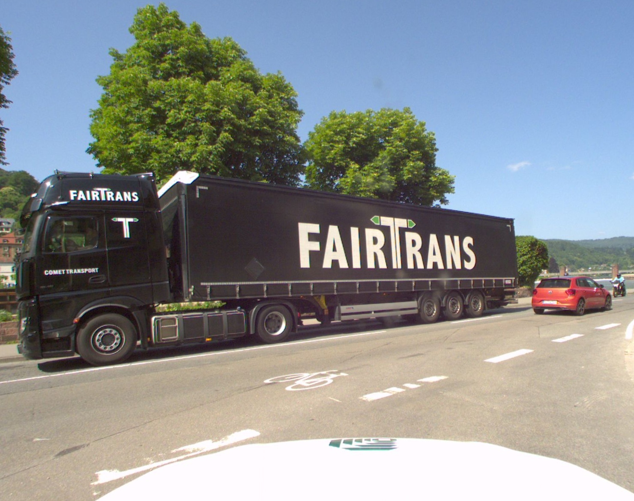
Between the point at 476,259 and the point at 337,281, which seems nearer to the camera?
the point at 337,281

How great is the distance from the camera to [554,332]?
9.92 meters

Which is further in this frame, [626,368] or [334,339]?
[334,339]

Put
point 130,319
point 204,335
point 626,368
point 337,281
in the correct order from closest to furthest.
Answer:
point 626,368, point 130,319, point 204,335, point 337,281

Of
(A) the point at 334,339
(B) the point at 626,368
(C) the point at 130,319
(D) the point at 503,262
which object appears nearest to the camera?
(B) the point at 626,368

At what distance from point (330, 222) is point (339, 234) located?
0.51 metres

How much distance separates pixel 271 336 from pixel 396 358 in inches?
153

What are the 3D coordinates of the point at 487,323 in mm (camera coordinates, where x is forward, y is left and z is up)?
(12521, -5407, -2278)

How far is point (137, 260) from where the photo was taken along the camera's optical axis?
9.19 m

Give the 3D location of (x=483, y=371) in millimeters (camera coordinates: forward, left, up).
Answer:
(6309, -2679, -1917)

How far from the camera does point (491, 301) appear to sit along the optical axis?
54.3ft

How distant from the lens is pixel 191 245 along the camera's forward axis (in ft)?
31.9

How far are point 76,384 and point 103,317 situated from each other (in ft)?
7.00

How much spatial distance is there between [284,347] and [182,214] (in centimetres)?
386

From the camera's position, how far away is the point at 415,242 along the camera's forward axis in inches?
537

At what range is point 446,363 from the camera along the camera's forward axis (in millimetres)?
7050

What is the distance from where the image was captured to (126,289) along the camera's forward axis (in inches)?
350

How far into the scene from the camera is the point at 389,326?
522 inches

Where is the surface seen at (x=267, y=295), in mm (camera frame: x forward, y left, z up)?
(10546, 1193, -1130)

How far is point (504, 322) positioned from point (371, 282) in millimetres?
4583

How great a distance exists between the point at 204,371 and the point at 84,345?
9.01ft

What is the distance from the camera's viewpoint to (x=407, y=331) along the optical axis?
11.4 m

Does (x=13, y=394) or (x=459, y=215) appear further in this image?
(x=459, y=215)
